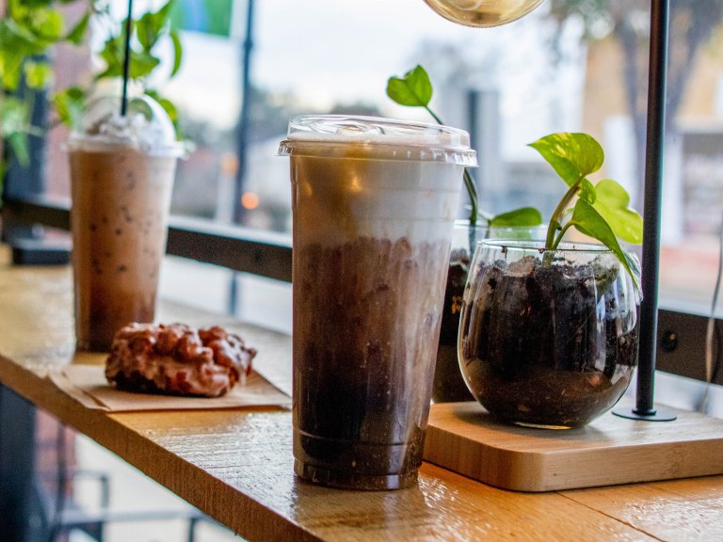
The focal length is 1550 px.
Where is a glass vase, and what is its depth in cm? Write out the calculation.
Position in the image: (548, 331)
Edges: (532, 242), (563, 427)
Size in pixels = √((563 − 532)² + (427 − 242)²) = 188 px
Actual size ≈ 11.4 cm
Distance from the camera = focal length × actual size ÷ size in pixels = 1550 × 11.4 ÷ 188 = 94.0 cm
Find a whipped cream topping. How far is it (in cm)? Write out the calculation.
Position in the image: (130, 129)
Edges: (72, 134), (174, 132)
Size in pixels = √((174 − 72)² + (134 − 132)²) = 102 px
Actual size ≈ 8.6 cm
Distance from the camera = focal length × actual size ÷ size in pixels = 1550 × 8.6 ÷ 102 = 130.7 cm
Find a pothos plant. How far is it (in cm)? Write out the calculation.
Position in the image: (423, 100)
Edges: (401, 76), (511, 225)
Size in pixels = √((511 − 401)² + (225 − 76)²) = 185 px
Actual size ≈ 11.9 cm
Distance from the camera = focal length × actual size ÷ size in pixels = 1550 × 11.9 ÷ 185 = 99.7 cm
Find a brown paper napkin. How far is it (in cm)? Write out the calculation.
Position in the image: (130, 401)
Edges: (47, 376), (290, 401)
Size in pixels = √((290 − 47)² + (401 − 376)²) = 244 px
Actual size ≈ 17.7 cm
Distance from the camera = focal length × actual size ÷ size in pixels = 1550 × 17.7 ÷ 244 = 112.4 cm
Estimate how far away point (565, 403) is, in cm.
93.9
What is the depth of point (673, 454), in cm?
93.3
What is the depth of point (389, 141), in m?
0.844
